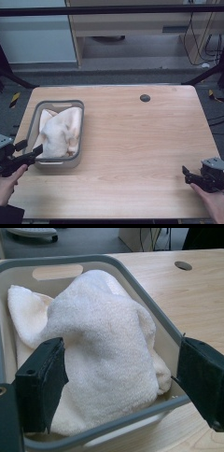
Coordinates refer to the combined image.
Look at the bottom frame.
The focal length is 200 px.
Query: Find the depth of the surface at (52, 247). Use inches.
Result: About 67.3 in.
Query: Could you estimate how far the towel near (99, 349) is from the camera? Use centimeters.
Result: About 18.5 cm.
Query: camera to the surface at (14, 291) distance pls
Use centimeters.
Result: About 28.2 cm.
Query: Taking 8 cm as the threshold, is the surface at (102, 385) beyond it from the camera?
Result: Yes.
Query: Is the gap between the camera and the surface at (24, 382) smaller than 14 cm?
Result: Yes.
